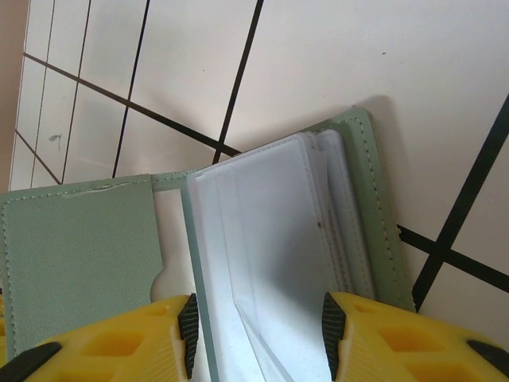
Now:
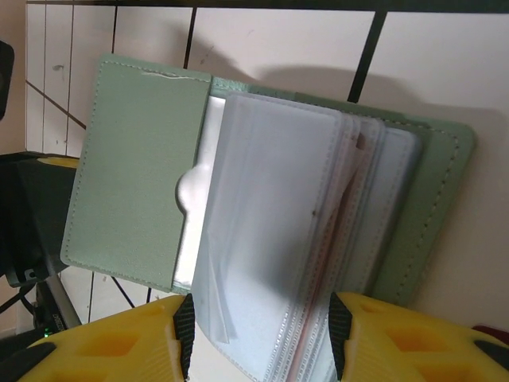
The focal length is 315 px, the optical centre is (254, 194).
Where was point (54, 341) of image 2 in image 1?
on the gripper
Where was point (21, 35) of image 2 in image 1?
[14, 85]
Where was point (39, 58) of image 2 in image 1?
[33, 116]
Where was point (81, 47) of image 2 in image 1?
[83, 128]
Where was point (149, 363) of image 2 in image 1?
on the gripper
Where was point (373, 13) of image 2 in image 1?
[426, 252]
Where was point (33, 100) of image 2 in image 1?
[22, 155]
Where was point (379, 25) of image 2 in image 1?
[433, 268]
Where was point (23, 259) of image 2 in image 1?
out of view
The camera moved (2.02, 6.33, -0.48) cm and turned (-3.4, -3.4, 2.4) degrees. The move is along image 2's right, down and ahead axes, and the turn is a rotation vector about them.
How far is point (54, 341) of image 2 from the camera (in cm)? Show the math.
Same point in image 1: it moves with the camera, so can't triangulate
Depth ≈ 6.4 cm
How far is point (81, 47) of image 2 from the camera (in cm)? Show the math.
Same point in image 1: (83, 128)
Lens distortion: small
Corrected for the turn = (83, 128) rotated by (3.4, 3.4, -2.4) degrees = (101, 117)
Shift in y = 117 − 47 = 70 px
Pixels from centre = 117 − 194 = -77 px
Depth = (focal length × move down − pixels from centre × move ahead) / shift = (315 × 6.33 − (-77) × (-0.48)) / 70 = (1993.95 − 36.96) / 70 = 1956.99 / 70 = 28.0 cm
